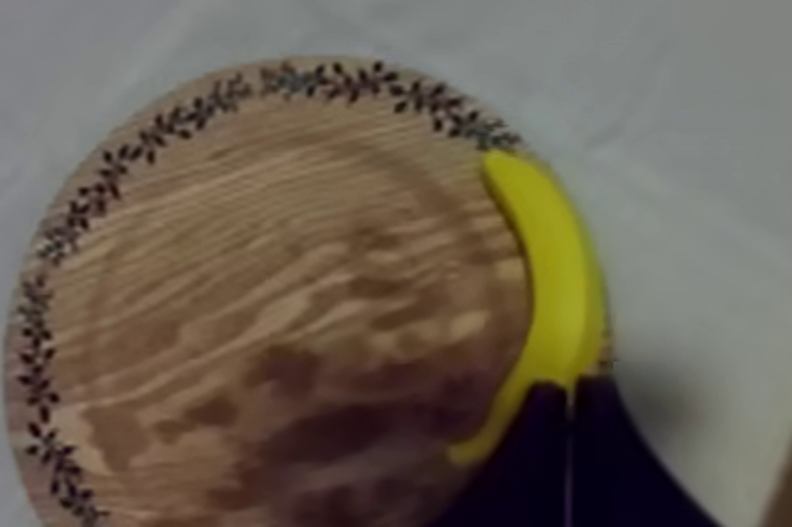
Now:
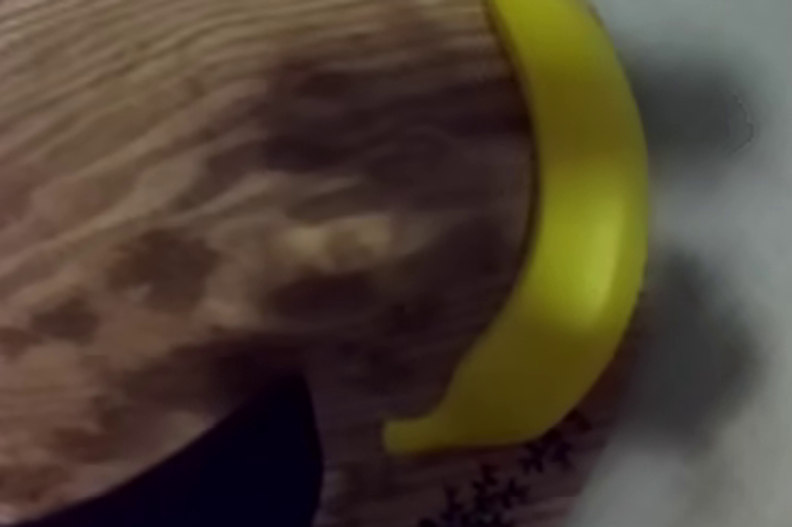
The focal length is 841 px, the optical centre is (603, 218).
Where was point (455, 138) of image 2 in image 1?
[474, 267]
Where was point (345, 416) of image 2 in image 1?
[419, 454]
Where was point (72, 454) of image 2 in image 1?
[220, 506]
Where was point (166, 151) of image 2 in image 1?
[280, 293]
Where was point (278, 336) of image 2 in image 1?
[369, 406]
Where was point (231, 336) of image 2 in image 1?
[337, 409]
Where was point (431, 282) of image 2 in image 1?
[469, 360]
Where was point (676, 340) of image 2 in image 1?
[639, 382]
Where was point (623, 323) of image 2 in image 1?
[595, 358]
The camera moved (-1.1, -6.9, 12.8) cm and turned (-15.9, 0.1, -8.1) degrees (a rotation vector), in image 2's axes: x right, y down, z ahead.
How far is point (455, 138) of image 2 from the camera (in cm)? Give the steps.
In image 1: (474, 267)
Lens distortion: small
With the camera's turn undone = (474, 267) rotated by (15.9, -0.1, 8.1) degrees = (480, 12)
Parallax in y = 12 − 138 = -126 px
Pixels from centre = 12 − 218 = -206 px
Depth = (focal length × move down − pixels from centre × move ahead) / parallax = (841 × (-6.9) − (-206) × 12.8) / (-126) = (-5802.9 − (-2636.8)) / (-126) = -3166.1 / (-126) = 25.1 cm
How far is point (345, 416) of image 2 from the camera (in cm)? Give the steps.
In image 1: (419, 454)
Lens distortion: too large to triangulate
Depth by eye ≈ 24.3 cm
